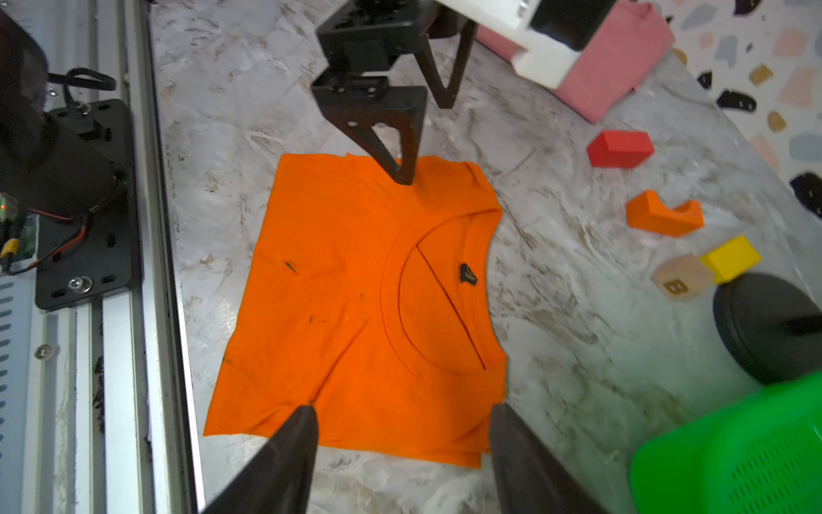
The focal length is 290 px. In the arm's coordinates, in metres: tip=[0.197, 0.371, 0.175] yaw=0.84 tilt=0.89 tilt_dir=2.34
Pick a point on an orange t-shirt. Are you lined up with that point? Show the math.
Orange t-shirt: at (364, 336)
Where the gripper would land if lowered vertically: (390, 403)
Offset right in the image: about -0.024 m
Offset up in the image: about 0.049 m
Image right, in the arm's axes = (cos(yaw), sin(yaw)) = (cos(0.84), sin(0.84)) = (0.667, 0.745)
Image up, in the arm's axes = (-sin(yaw), cos(yaw)) = (-0.745, 0.667)
Move = offset right * image right + offset up * image up = -0.024 * (0.667, 0.745) + 0.049 * (-0.745, 0.667) = (-0.053, 0.015) m
New position = tip + move = (0.197, 0.371) + (-0.053, 0.015) = (0.144, 0.386) m
Length of the move = sqrt((-0.053)^2 + 0.015^2) = 0.055 m
Lined up (within 0.02 m)? 0.055 >= 0.02, so no
